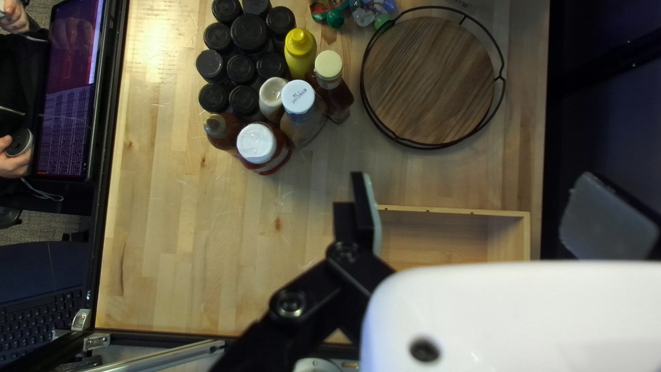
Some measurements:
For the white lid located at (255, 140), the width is 5.5 cm.
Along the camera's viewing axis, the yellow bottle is 50.0 cm out.
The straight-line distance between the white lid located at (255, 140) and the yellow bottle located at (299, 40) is 15.1 cm.
